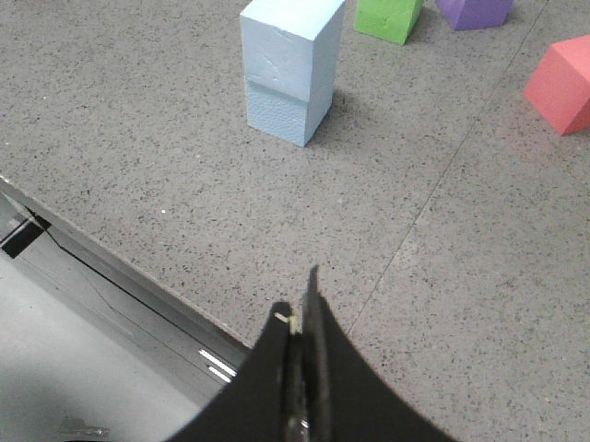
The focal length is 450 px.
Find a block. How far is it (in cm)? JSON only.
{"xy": [558, 87], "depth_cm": 42.1}
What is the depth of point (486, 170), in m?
0.41
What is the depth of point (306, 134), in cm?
40.6
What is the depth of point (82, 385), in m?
1.18
